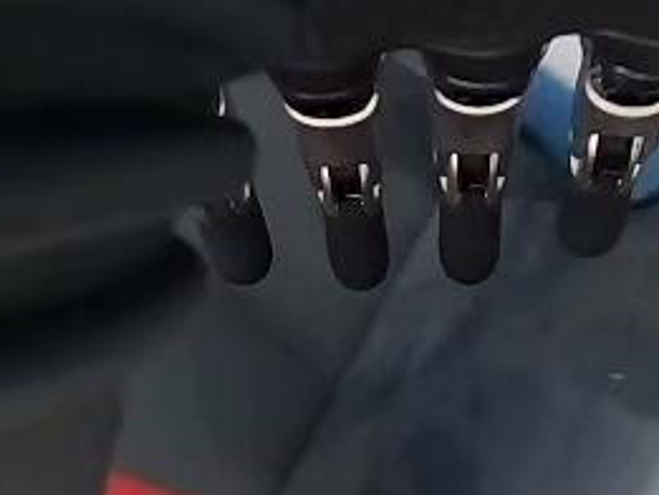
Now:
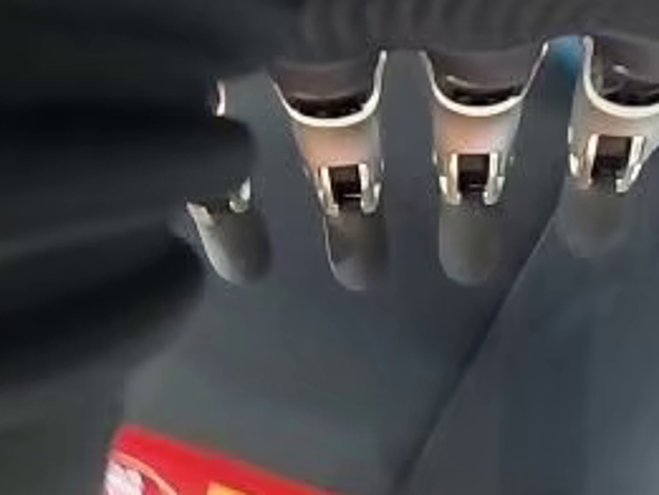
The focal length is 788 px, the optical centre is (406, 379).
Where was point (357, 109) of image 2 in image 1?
on the gripper
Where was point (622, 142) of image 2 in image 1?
on the gripper
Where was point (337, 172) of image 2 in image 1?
on the gripper
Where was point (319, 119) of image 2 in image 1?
on the gripper
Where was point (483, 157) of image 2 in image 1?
on the gripper
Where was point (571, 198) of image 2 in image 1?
on the gripper
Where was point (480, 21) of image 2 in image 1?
on the gripper
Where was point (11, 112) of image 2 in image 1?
on the gripper
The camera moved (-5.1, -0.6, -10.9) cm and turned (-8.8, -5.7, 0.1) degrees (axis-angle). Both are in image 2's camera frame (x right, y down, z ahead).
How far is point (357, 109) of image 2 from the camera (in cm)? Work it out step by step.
Same point in image 1: it moves with the camera, so can't triangulate
Estimated depth ≈ 13.1 cm
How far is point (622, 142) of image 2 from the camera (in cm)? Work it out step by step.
Same point in image 1: it moves with the camera, so can't triangulate
Estimated depth ≈ 13.8 cm
